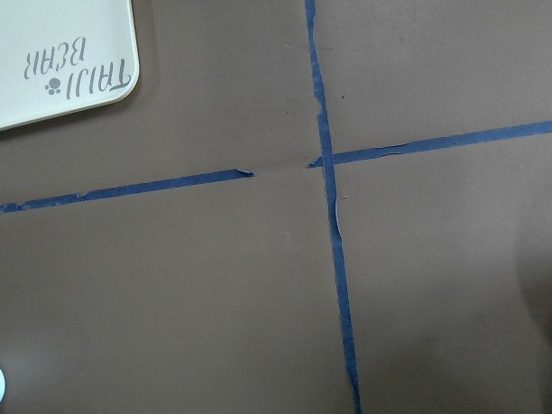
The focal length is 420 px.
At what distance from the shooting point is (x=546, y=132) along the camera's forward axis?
354mm

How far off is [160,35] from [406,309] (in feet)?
1.211

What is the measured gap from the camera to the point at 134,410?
1.384ft

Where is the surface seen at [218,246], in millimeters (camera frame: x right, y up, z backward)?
(-57, -39, -413)

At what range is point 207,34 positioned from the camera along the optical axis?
1.409 ft

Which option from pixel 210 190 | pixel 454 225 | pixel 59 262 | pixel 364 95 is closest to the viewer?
pixel 454 225

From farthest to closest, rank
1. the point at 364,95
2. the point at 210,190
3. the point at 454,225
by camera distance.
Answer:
the point at 210,190, the point at 364,95, the point at 454,225

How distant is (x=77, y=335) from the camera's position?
442mm

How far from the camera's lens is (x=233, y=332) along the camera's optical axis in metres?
0.405

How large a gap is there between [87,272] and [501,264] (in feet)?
1.323

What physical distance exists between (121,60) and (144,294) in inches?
9.77

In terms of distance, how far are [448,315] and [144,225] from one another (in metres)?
0.304

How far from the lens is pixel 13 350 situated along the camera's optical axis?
1.502ft

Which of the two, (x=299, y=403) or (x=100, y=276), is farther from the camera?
(x=100, y=276)

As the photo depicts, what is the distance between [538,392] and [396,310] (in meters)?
0.130

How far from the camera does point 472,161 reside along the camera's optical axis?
0.366 m

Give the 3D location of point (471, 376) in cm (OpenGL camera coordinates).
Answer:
(16.8, -14.6, -35.6)

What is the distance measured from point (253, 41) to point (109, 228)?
24.3 centimetres

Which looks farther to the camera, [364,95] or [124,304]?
[124,304]

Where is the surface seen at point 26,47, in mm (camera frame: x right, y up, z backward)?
(-284, 182, -476)

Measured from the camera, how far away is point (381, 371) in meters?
0.372

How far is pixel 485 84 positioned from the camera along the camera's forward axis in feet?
1.204

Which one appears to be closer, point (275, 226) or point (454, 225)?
point (454, 225)
